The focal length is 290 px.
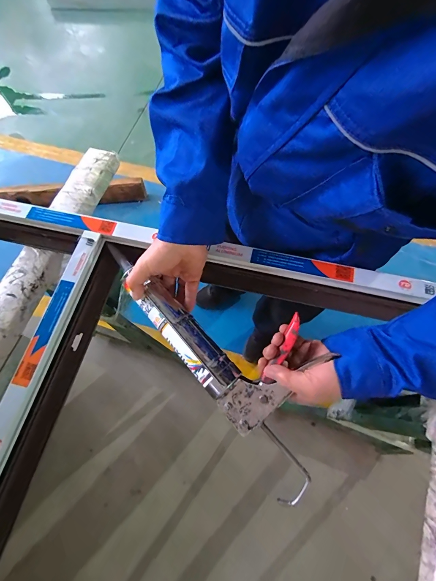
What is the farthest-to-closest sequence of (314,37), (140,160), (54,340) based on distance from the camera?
(140,160) > (54,340) > (314,37)

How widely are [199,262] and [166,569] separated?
1.159m

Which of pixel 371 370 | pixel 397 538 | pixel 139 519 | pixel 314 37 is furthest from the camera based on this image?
pixel 139 519

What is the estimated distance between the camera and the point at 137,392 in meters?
1.178

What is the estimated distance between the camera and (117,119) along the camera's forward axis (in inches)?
74.90

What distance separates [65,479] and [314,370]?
118.8 centimetres

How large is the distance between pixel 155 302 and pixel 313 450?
94.9 centimetres

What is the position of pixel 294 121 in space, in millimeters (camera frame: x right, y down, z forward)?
(54, -120, 204)

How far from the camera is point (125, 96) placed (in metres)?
2.025

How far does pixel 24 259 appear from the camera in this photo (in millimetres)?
529

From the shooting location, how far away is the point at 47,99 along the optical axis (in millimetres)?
2029

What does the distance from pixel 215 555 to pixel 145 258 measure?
3.734 ft

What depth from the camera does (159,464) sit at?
1063 mm

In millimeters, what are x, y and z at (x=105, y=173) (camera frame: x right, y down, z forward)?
(-238, -248, 610)

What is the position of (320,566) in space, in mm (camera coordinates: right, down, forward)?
(417, 1127, 1172)

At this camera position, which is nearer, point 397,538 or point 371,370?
point 371,370

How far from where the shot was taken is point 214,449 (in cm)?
109.6

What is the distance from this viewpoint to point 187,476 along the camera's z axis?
107.7 centimetres

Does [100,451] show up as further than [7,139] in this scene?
No

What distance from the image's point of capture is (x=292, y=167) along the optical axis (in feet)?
0.821

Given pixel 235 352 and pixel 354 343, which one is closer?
pixel 354 343

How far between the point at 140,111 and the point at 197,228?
1.866m

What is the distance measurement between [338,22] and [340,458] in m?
1.182
